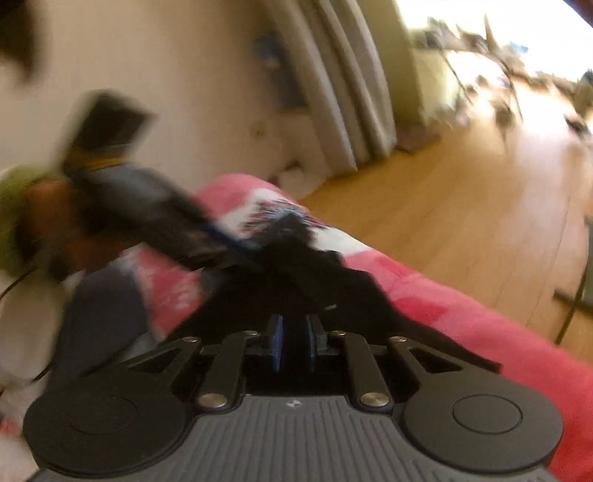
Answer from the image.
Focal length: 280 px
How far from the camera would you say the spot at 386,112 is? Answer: Its depth is about 97.6 centimeters.
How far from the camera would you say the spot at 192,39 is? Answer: Its depth is about 72.7 centimeters.
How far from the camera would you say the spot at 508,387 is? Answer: Its depth is about 5.0 centimeters.
